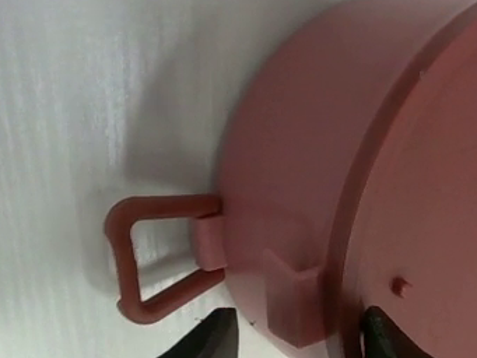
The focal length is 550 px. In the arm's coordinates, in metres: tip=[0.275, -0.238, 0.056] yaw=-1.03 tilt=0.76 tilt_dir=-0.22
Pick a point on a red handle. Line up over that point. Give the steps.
Red handle: at (133, 209)
Going straight down, the gripper lands at: (294, 321)
Error right in the picture ≈ -0.028 m
Error up in the picture ≈ 0.026 m
Picture right, in the arm's axes = (cos(yaw), sin(yaw)) = (cos(-1.03), sin(-1.03)) = (0.515, -0.857)
Picture up, in the arm's axes = (-sin(yaw), cos(yaw)) = (0.857, 0.515)
Move = error right · picture right + error up · picture up = -0.028 · (0.515, -0.857) + 0.026 · (0.857, 0.515) = (0.008, 0.037) m
Target = tip + move = (0.275, -0.238) + (0.008, 0.037) = (0.283, -0.201) m
Distance to move = √(0.008² + 0.037²) = 0.038 m
Lined up to begin with (within 0.02 m)? 0.038 ≥ 0.02, so no
